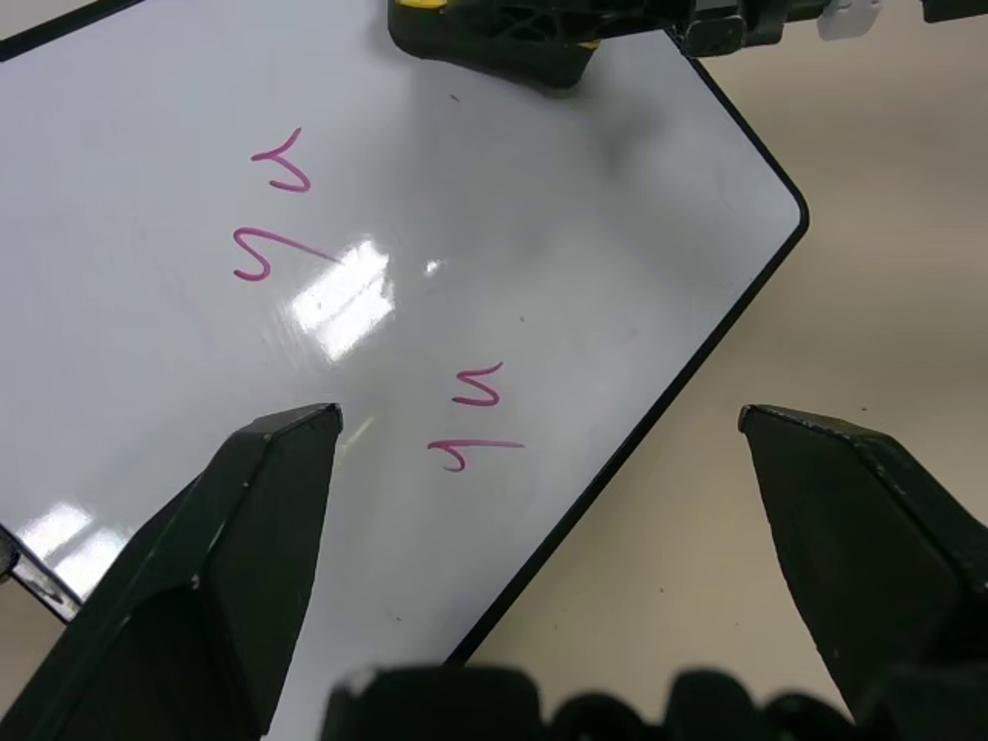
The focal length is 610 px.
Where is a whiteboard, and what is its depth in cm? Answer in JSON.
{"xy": [454, 223], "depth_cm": 18.7}
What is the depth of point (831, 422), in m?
0.09
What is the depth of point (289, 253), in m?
0.17
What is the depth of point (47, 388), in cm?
14.0
